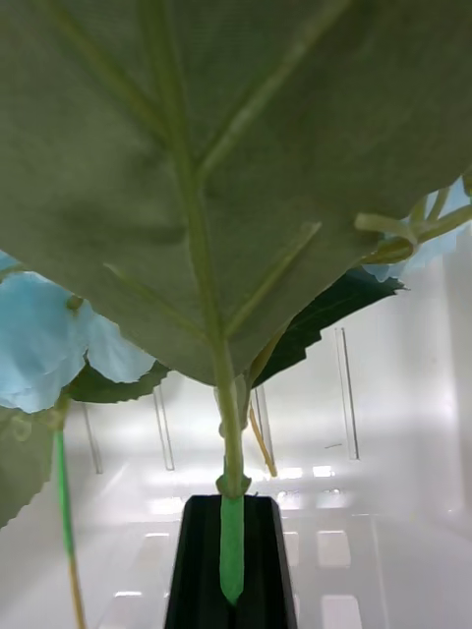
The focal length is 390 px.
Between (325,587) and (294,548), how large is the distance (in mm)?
26

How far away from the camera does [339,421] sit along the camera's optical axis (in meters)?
0.210

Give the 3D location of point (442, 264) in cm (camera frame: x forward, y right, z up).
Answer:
(19.0, 10.3, 2.5)

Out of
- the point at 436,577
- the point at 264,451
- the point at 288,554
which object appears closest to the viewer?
the point at 436,577

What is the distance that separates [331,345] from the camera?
0.206 metres

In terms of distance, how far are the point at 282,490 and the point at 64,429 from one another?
0.138 metres

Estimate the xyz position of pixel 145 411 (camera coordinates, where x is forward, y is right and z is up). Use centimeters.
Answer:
(23.0, -5.3, -5.8)

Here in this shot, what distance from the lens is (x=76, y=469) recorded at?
24.1 centimetres

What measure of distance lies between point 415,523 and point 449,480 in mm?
29

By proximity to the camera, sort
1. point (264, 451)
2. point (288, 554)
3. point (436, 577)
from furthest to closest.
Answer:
point (264, 451)
point (288, 554)
point (436, 577)

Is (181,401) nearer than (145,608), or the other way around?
(145,608)

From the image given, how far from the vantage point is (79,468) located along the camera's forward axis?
24.1cm

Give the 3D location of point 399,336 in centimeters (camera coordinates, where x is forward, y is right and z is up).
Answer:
(19.8, 8.5, -1.1)

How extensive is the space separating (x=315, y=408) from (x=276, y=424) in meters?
0.023

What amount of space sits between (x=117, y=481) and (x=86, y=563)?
45mm

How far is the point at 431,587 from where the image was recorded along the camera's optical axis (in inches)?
6.57

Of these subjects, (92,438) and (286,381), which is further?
(92,438)

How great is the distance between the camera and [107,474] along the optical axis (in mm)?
238

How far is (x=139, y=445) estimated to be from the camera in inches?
9.16

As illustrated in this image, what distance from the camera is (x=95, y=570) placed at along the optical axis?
0.674 feet

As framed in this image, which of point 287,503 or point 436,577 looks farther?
point 287,503

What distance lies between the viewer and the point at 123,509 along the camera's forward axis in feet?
0.775

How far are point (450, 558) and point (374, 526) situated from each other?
0.037 metres
